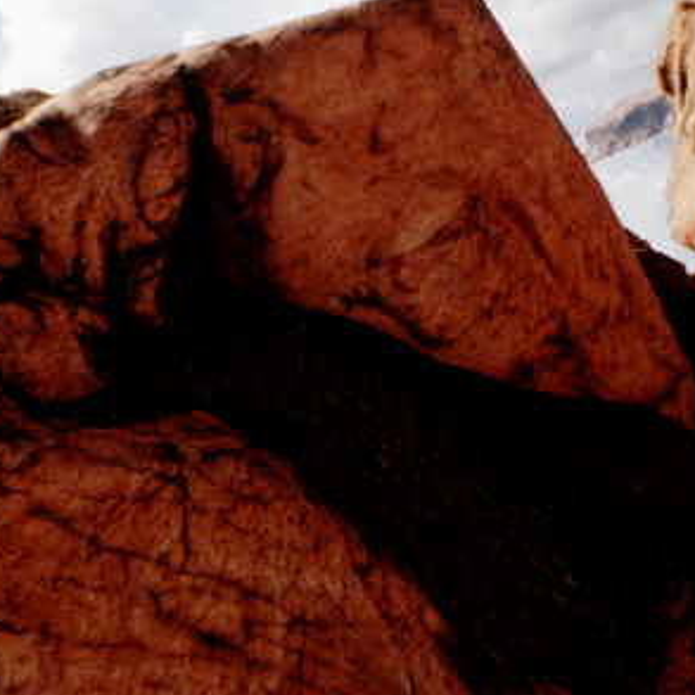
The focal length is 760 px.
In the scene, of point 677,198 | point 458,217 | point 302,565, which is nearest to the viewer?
point 302,565

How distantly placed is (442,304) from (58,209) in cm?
321

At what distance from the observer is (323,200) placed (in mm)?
6783

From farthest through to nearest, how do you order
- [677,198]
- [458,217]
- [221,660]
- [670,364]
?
1. [677,198]
2. [670,364]
3. [458,217]
4. [221,660]

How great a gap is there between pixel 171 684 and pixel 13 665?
918mm

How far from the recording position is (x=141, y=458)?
521 centimetres

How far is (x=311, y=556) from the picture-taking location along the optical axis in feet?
16.9

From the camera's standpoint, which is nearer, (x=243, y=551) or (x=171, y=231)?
(x=243, y=551)

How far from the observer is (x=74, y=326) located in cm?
597

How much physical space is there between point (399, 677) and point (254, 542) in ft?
4.25

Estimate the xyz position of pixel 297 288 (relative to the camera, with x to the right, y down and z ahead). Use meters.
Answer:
(-0.42, -0.51, 6.68)

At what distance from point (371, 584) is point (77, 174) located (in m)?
3.96

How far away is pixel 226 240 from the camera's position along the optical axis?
6764 millimetres

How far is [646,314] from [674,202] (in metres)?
29.3

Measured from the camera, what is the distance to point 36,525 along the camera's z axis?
15.8 ft

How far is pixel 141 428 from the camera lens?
5638 mm

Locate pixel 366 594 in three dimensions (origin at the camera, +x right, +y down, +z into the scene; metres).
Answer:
(0.14, 1.70, 5.15)

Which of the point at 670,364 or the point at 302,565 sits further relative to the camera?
the point at 670,364

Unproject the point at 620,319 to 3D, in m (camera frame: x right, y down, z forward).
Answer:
(2.64, -0.27, 7.23)

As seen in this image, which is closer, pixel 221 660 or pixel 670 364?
pixel 221 660

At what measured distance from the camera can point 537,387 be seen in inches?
274

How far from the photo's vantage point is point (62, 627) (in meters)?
4.63

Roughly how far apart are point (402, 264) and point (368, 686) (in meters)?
3.48
